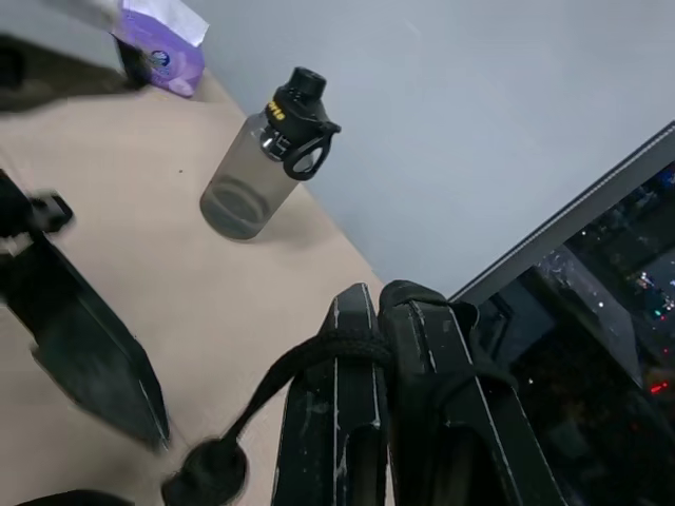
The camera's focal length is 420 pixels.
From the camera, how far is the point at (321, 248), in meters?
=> 0.595
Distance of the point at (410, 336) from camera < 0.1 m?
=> yes
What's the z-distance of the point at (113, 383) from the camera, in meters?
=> 0.122
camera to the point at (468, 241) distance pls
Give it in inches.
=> 28.6
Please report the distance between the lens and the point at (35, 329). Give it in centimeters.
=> 12.7
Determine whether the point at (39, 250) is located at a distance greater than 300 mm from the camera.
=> no
